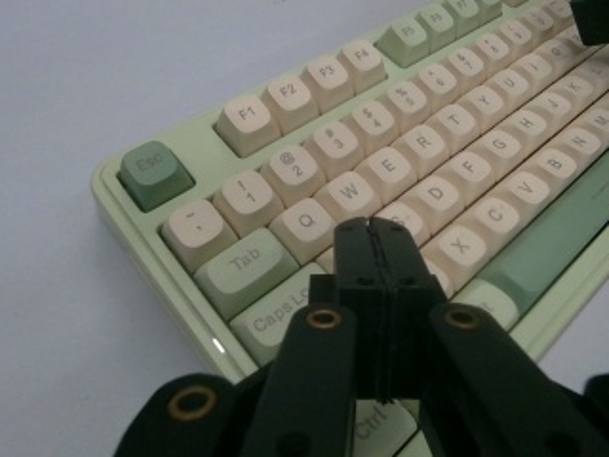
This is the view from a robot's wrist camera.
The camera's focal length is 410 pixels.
Prompt: Is the point at 33,33 nearer to the point the photo was taken from than the point at 4,134? Answer yes or no.
Response: no

Prompt: Next: the point at 282,265 or the point at 560,120, which is closer to the camera? Tell me briefly.
Response: The point at 282,265, I think.

Prompt: Is the point at 229,246 nearer the camera than the point at 229,27, or is it the reverse? Tell me briefly.
Response: The point at 229,246 is closer.

